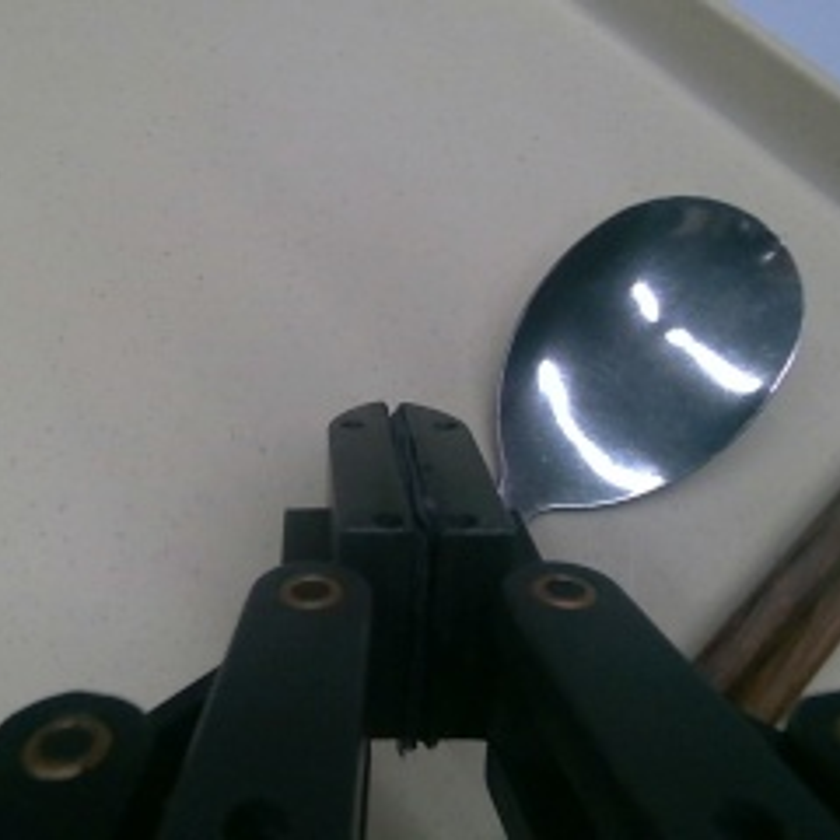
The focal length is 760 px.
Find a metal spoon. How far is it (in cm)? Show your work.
Location: (656, 358)
Edges: (548, 275), (724, 451)
Span in the image = sqrt((724 - 548)^2 + (451 - 275)^2) = 249 px
True span ≈ 3.7 cm
Depth = focal length * true span / span in the image = 760 * 3.7 / 249 = 11.3 cm
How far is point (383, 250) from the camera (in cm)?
13.0
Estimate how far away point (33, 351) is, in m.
0.12
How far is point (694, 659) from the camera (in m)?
0.10
